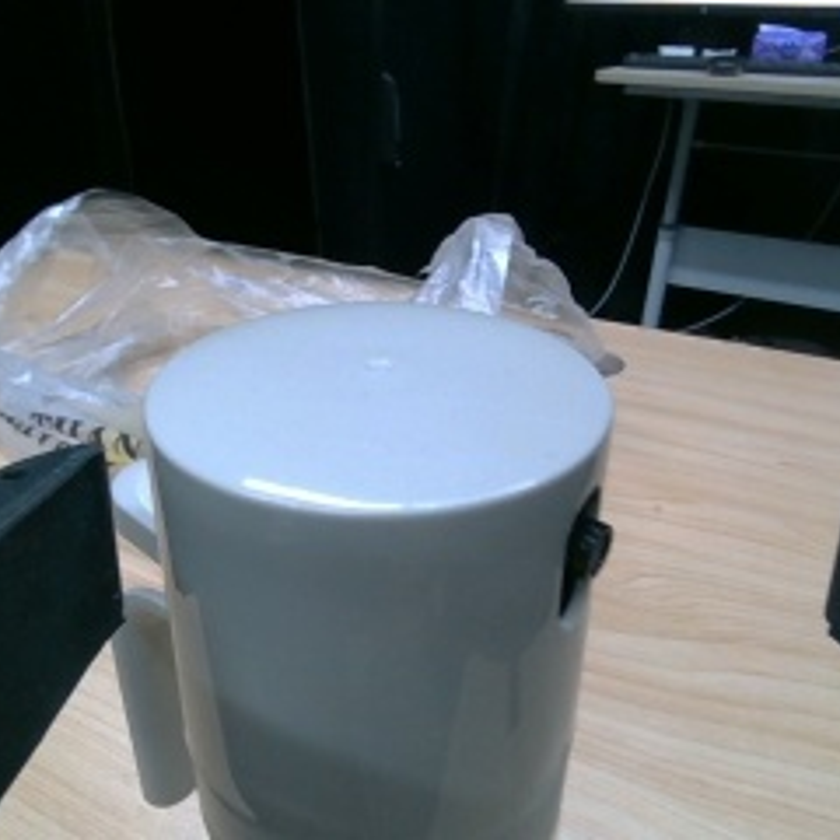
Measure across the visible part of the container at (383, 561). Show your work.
Physical span ≈ 4.9 cm
Edge pixels: (159, 554), (607, 554)
Span in the image = 607 − 159 = 448 px
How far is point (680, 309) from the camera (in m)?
2.061
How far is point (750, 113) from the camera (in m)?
1.750
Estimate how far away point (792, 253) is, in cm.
179.6
